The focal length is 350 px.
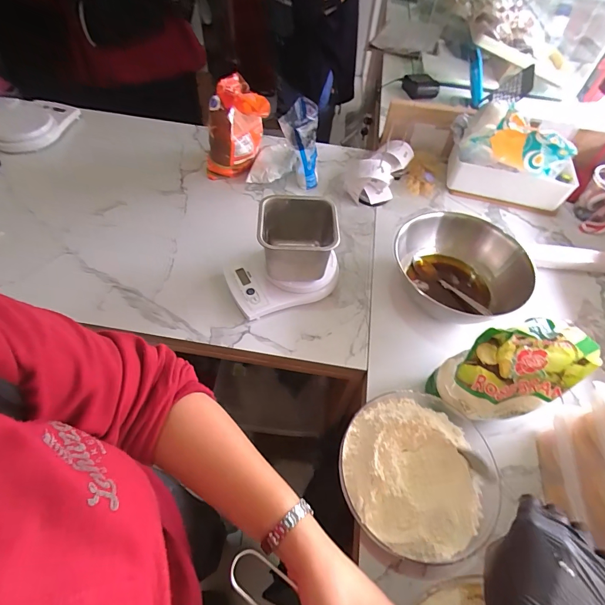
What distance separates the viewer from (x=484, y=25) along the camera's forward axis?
88.9 cm

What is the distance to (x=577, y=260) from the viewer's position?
62.8cm

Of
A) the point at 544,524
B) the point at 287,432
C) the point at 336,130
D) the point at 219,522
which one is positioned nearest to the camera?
the point at 544,524

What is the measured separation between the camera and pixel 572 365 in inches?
14.93

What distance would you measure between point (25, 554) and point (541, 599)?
0.33 meters

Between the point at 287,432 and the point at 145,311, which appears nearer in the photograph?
the point at 145,311

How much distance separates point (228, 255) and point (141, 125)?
1.659 ft

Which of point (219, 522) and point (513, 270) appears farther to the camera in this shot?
point (219, 522)

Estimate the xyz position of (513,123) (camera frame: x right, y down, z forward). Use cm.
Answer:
(37.7, -31.9, 62.3)

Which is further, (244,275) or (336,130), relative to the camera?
(336,130)

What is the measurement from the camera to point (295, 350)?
0.55 metres

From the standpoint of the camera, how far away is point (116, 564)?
0.20 m

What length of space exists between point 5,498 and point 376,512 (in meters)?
0.35

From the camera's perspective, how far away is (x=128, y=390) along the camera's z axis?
12.06 inches

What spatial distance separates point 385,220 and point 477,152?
8.28 inches

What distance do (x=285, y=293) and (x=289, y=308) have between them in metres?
0.03

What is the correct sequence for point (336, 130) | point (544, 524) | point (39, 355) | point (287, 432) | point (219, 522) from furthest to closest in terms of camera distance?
1. point (336, 130)
2. point (219, 522)
3. point (287, 432)
4. point (544, 524)
5. point (39, 355)

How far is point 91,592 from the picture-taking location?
18.6cm

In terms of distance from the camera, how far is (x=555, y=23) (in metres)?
1.62

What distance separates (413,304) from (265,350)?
25.9cm

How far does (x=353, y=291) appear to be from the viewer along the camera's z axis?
24.30 inches

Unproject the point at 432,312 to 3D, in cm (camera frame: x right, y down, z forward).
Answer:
(21.5, 1.7, 57.7)

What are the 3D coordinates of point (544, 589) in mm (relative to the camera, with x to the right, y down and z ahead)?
(173, 205, 249)
